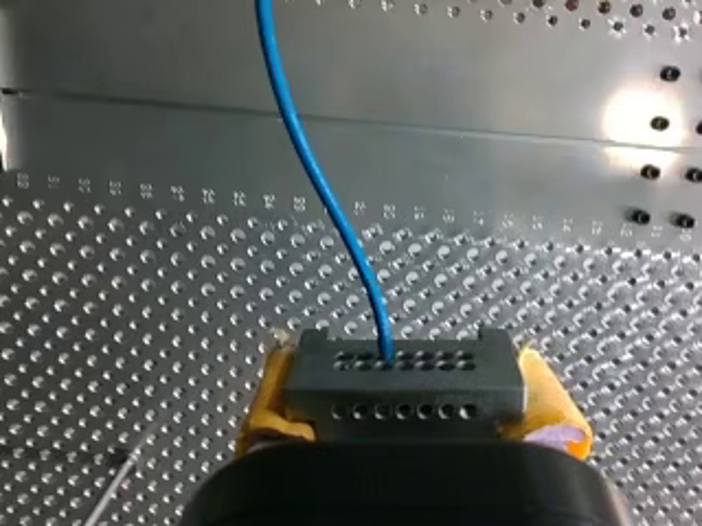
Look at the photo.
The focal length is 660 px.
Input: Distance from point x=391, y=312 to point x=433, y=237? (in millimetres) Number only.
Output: 60
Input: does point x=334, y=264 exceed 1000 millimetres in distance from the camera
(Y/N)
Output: N
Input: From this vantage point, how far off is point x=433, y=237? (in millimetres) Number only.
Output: 446
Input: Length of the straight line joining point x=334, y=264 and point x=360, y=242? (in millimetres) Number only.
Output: 24
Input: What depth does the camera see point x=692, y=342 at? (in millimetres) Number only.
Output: 454
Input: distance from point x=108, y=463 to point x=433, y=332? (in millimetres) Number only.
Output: 264
